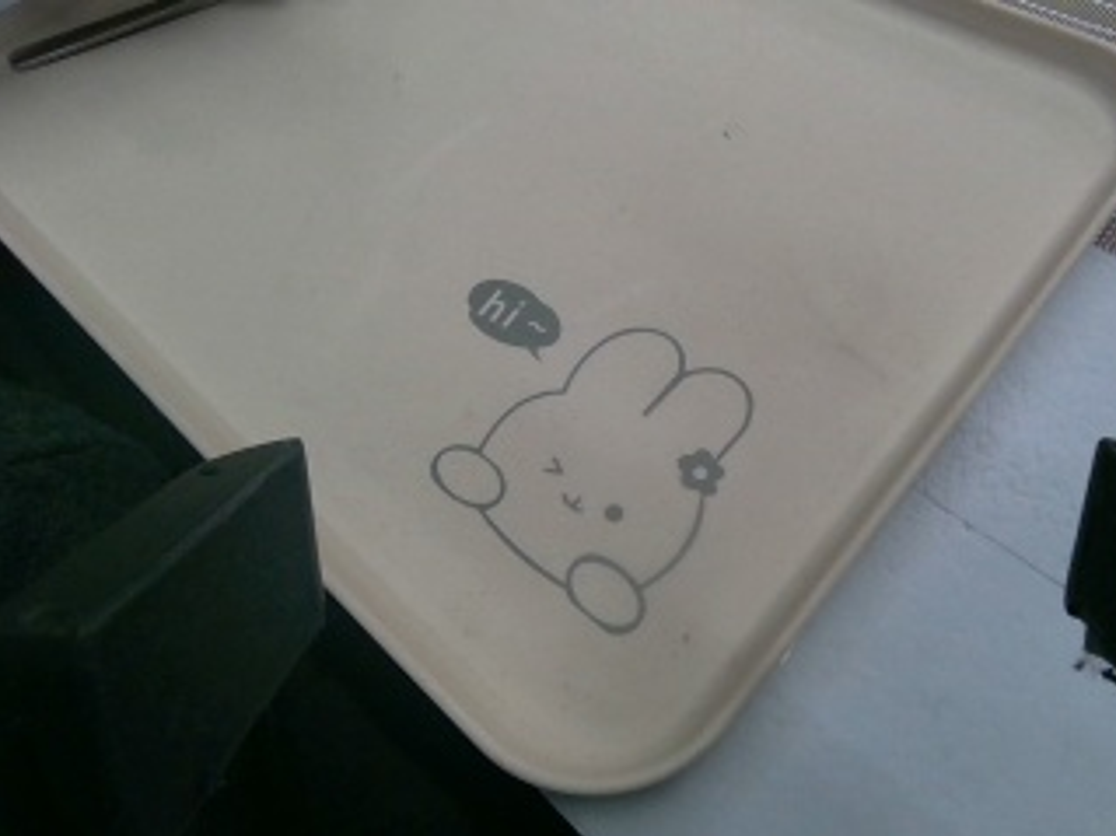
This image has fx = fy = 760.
1. How wide is the rabbit drawing near 589,473, so I know how far to open the claw, in millimetres? Answer in a sentence.
That'd be about 66mm.
2. In this picture, how far from the camera is the rabbit drawing near 589,473, in millimetres? Answer in a sentence.
The depth is 192mm.
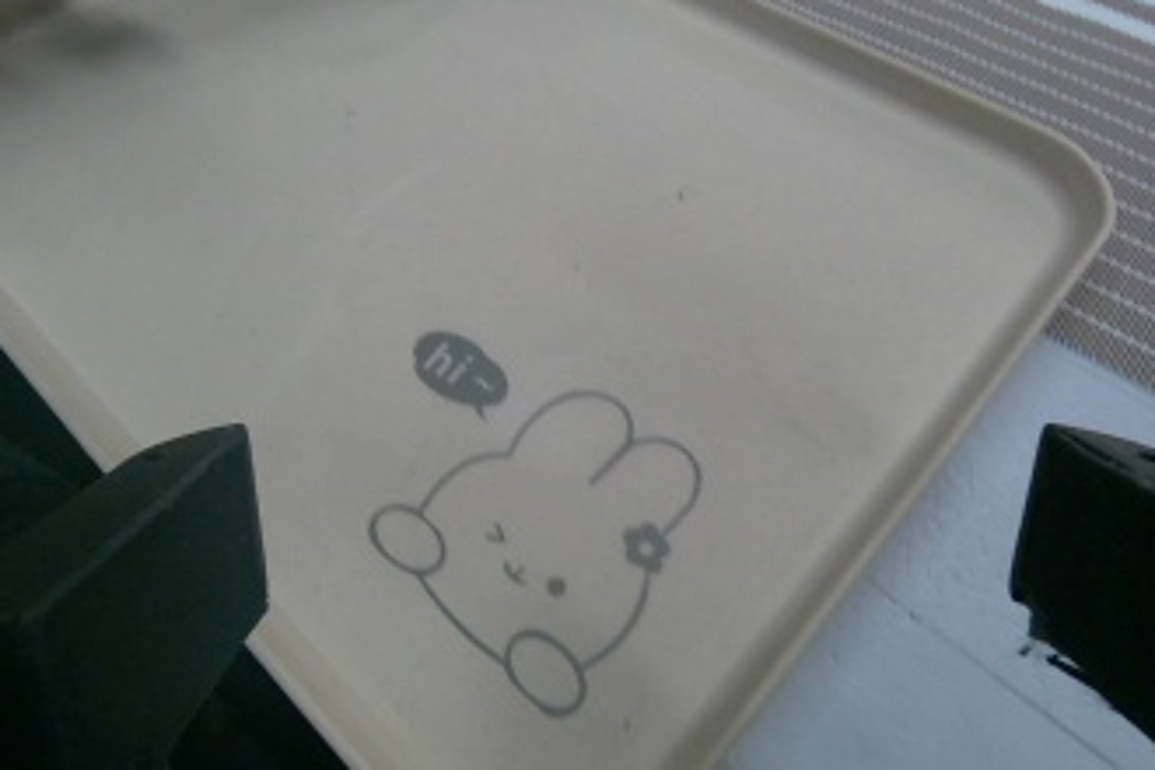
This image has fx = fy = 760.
3. In this picture, how far from the camera is the rabbit drawing near 540,551, in millimetres? Answer in a sentence.
The depth is 187mm.
